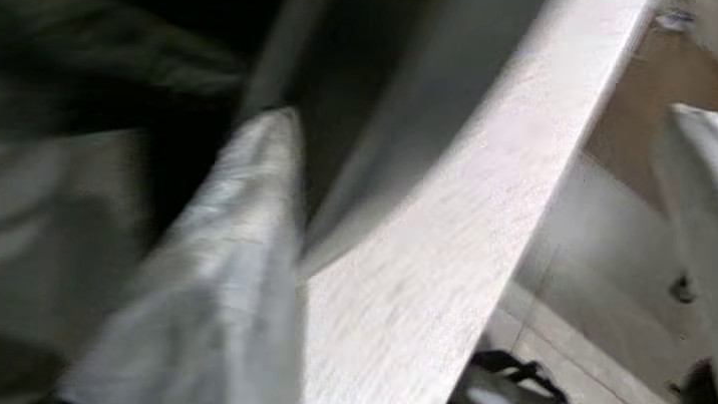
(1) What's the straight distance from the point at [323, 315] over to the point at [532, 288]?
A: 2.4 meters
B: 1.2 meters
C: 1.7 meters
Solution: B: 1.2 meters
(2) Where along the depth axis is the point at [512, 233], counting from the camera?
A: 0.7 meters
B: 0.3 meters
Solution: B: 0.3 meters
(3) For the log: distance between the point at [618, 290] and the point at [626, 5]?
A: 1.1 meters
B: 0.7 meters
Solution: A: 1.1 meters
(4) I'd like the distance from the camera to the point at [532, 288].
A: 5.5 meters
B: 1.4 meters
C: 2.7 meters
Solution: B: 1.4 meters
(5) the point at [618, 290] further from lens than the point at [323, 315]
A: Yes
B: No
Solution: A: Yes
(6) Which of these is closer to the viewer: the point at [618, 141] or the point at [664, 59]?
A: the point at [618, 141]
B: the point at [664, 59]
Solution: A: the point at [618, 141]
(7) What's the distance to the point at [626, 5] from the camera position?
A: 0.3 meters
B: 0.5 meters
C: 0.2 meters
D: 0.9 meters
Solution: B: 0.5 meters
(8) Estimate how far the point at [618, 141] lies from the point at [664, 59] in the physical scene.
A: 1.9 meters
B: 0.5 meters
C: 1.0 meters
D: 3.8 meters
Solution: B: 0.5 meters
